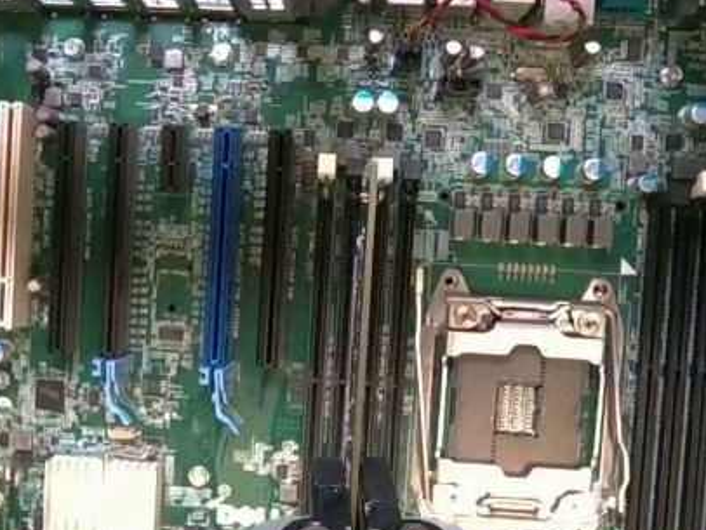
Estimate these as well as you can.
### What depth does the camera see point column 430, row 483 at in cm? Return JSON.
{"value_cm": 26.1}

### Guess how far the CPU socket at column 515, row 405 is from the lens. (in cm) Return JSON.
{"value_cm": 26.3}

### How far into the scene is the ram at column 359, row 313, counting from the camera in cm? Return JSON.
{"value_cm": 25.9}

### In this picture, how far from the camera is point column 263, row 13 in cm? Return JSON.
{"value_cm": 25.3}

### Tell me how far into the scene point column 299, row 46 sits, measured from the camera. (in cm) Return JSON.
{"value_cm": 26.3}

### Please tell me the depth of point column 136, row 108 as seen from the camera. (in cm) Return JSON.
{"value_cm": 26.1}

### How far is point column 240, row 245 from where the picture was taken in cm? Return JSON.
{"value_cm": 26.2}

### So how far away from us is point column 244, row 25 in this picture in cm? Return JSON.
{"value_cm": 26.3}

